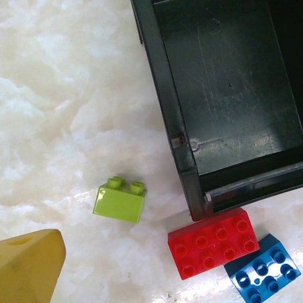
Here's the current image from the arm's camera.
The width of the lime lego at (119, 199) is 0.03 m.
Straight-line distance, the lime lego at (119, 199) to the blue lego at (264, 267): 0.12 m.
